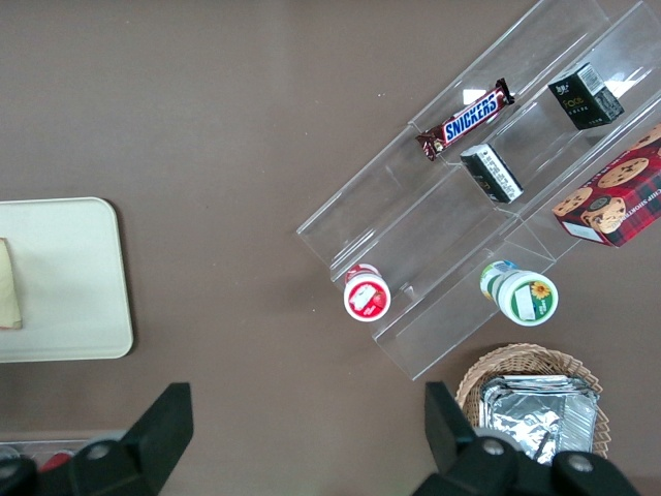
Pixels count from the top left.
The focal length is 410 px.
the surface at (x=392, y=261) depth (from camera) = 25 in
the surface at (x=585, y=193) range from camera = 18 in
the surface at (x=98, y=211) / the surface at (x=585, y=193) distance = 26 in
